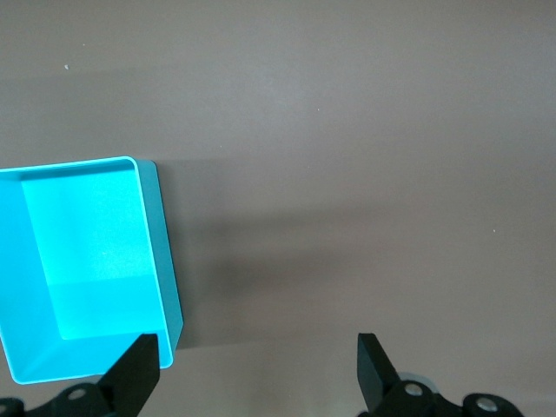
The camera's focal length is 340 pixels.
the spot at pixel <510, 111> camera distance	545 mm
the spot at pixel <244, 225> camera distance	572 mm
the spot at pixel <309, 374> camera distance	634 mm
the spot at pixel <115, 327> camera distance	605 mm
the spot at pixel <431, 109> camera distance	541 mm
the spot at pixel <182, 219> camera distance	568 mm
